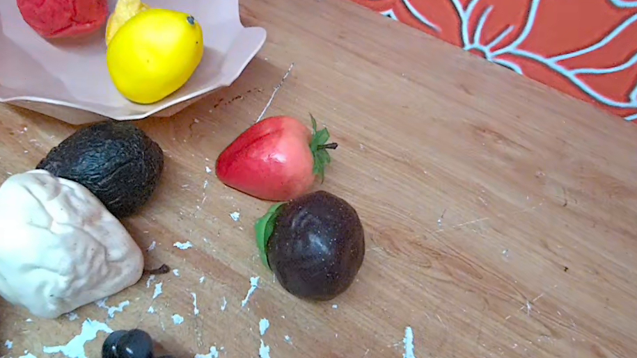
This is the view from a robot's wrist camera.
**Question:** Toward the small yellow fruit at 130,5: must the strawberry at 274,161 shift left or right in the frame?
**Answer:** left

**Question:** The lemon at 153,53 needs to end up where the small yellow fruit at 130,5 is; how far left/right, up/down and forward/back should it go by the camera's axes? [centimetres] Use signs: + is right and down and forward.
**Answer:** -3, -5, 4

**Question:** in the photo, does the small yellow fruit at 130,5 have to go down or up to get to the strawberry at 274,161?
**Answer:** down

